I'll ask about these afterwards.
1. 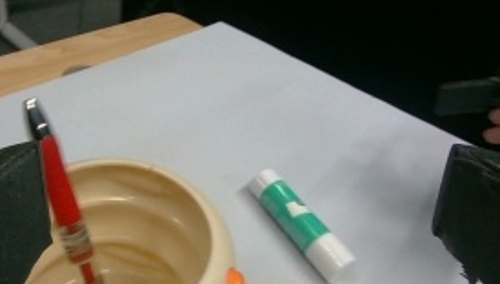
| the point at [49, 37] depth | 1653 mm |
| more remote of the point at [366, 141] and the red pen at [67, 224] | the point at [366, 141] |
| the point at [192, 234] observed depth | 190 mm |
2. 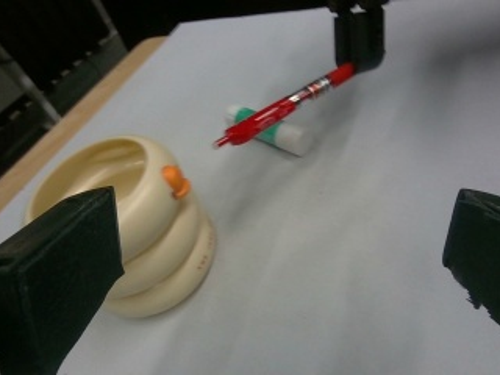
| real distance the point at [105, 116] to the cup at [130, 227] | 330 mm |
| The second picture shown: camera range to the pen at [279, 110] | 225 mm |
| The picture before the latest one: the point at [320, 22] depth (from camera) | 1020 mm |
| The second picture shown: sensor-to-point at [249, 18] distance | 561 mm |
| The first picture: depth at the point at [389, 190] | 395 mm |
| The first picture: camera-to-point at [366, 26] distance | 948 mm |
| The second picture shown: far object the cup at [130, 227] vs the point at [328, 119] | the point at [328, 119] |
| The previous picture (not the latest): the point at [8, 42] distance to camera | 1518 mm |
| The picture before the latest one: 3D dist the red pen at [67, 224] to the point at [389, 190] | 316 mm |
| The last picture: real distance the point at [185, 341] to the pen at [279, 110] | 168 mm |
